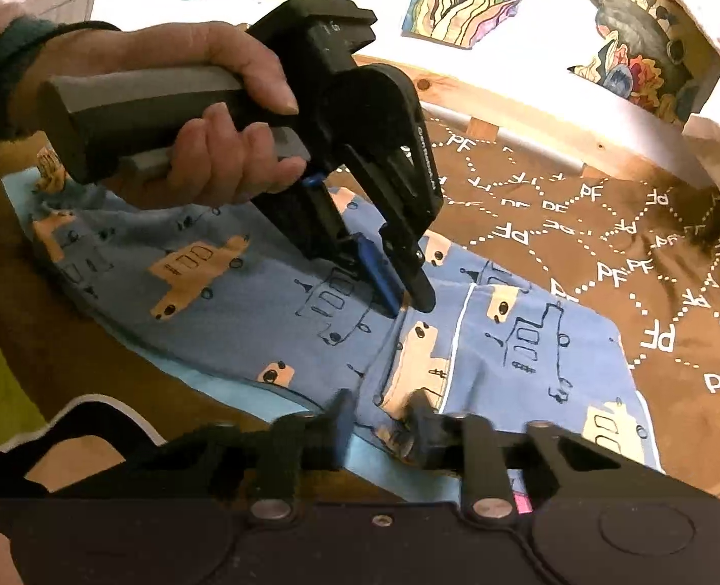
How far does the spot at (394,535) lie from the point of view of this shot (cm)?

Estimated at 4.8 centimetres.

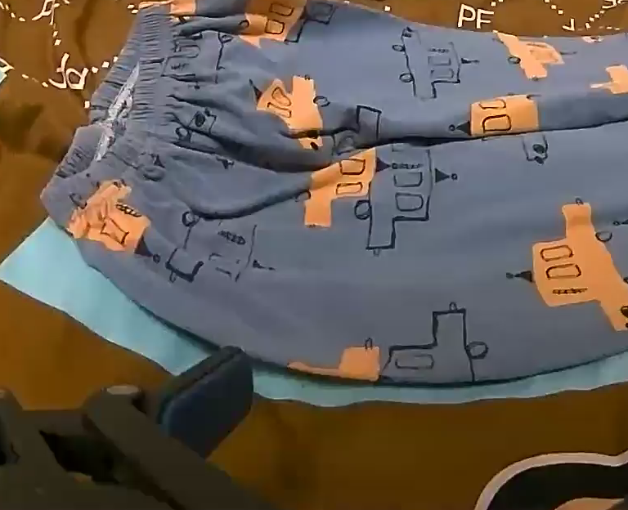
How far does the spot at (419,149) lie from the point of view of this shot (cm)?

Estimated at 35.4 centimetres.

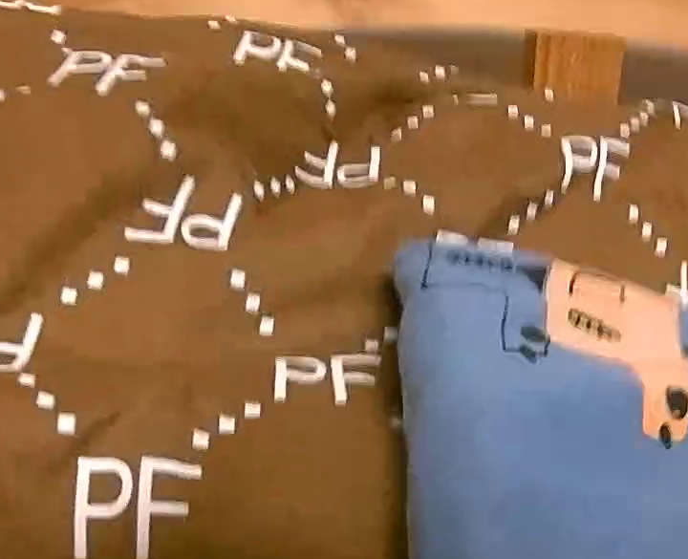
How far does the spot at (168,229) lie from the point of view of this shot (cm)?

Estimated at 22.0 centimetres.

